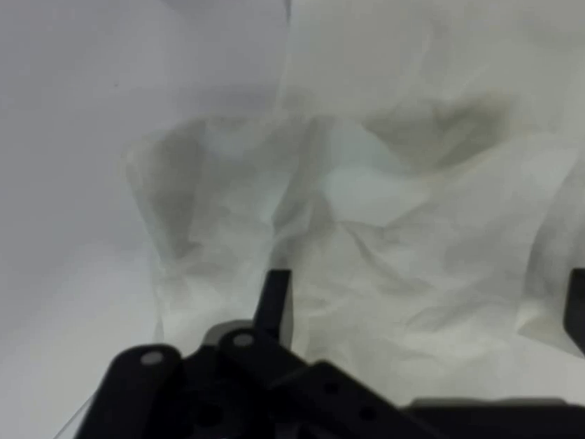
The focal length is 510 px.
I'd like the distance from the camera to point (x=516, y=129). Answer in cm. 14 centimeters.
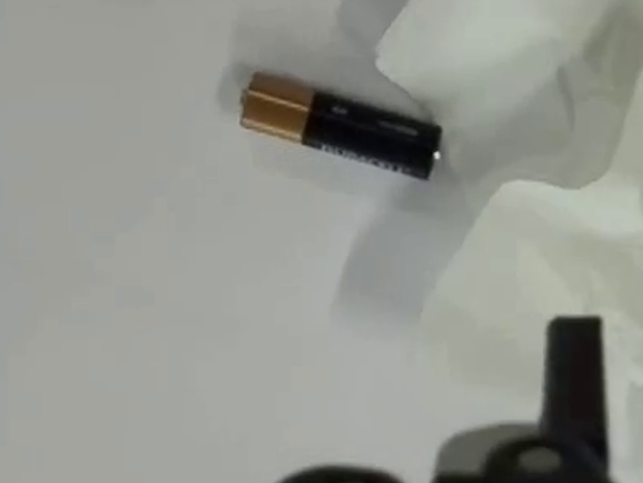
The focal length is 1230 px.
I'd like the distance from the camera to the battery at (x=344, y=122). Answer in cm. 30 centimeters.
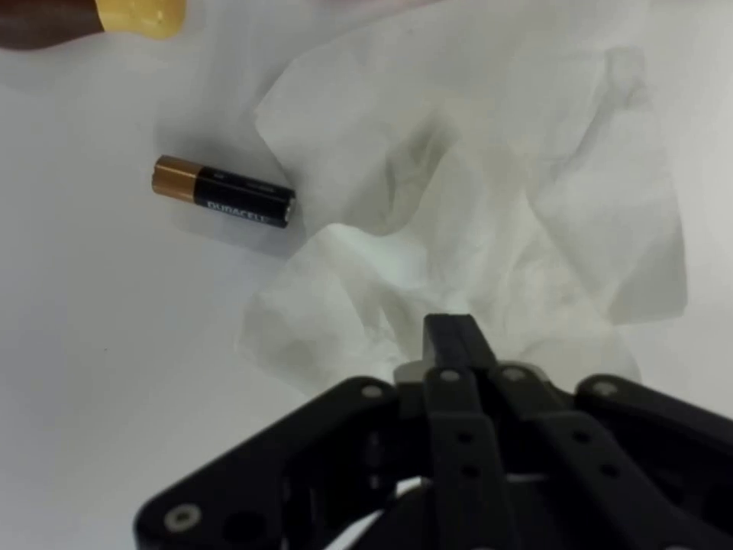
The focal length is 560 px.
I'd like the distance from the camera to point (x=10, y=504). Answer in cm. 25 centimeters.
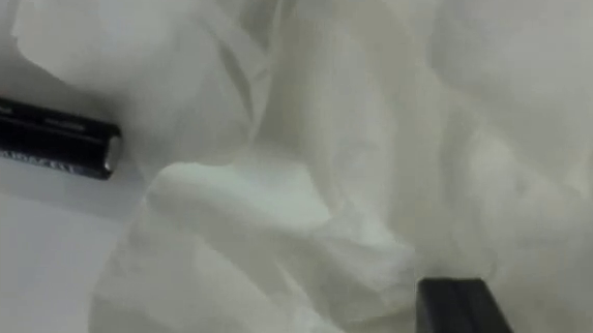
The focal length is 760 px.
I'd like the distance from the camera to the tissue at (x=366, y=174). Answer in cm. 16 centimeters.
